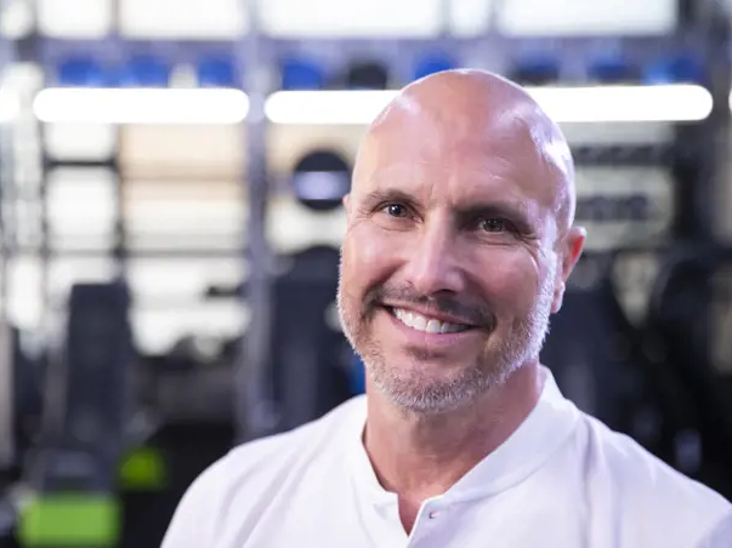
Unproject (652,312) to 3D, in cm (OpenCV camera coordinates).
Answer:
(101, 13, 352)

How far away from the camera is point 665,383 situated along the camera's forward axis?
3.45 m

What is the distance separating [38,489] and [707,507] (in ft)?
8.78

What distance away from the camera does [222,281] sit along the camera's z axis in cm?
509

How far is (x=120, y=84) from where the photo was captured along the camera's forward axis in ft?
11.6

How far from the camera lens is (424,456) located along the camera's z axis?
3.86 feet

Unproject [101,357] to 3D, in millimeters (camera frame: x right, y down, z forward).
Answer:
(-999, 314, 3756)

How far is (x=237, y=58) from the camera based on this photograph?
3.63 metres

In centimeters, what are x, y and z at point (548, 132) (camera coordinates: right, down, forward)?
(20, -15, 109)

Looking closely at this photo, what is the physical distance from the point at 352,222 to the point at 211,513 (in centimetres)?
43

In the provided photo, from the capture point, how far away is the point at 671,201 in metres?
5.09

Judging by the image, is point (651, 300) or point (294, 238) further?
point (294, 238)

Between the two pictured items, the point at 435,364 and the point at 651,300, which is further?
the point at 651,300

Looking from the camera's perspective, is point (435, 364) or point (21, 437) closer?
point (435, 364)

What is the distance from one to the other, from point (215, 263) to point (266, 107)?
190 centimetres

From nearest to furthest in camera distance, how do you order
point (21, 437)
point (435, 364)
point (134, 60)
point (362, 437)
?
point (435, 364), point (362, 437), point (134, 60), point (21, 437)

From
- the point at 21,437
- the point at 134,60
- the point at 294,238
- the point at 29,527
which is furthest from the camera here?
the point at 294,238

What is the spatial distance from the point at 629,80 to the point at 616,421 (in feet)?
4.09

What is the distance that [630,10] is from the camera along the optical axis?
5.25 m

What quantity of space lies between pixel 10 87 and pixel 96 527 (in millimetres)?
1816

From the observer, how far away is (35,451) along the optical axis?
3928 mm

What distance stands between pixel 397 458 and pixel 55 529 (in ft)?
6.24

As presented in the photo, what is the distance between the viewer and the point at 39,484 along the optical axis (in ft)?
10.9
